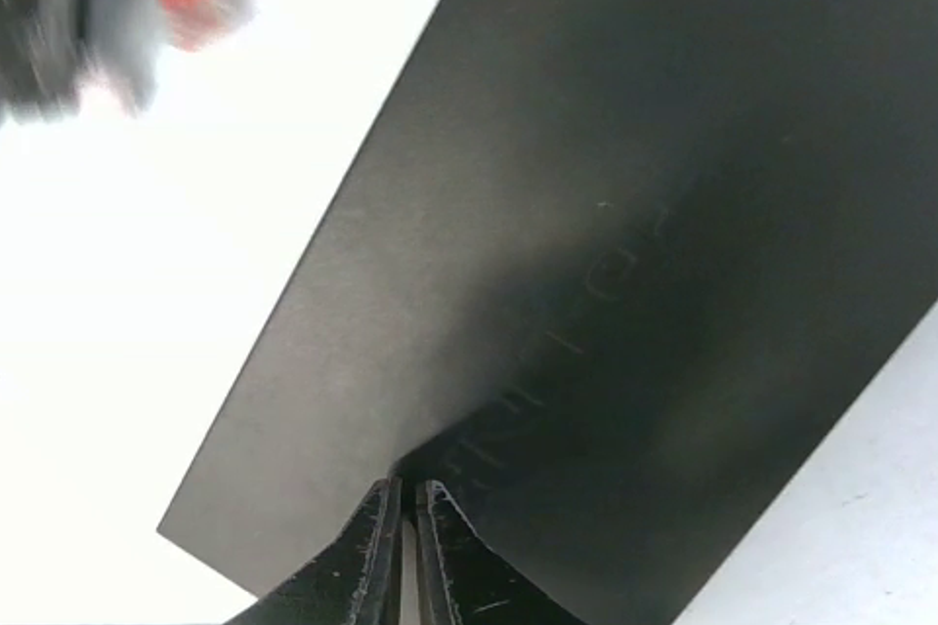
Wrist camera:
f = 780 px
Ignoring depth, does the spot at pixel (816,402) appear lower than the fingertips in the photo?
no
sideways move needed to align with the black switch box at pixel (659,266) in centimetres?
5.0 cm to the right
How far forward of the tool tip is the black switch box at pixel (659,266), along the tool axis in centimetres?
3.9 cm
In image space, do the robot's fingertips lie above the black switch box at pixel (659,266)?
no
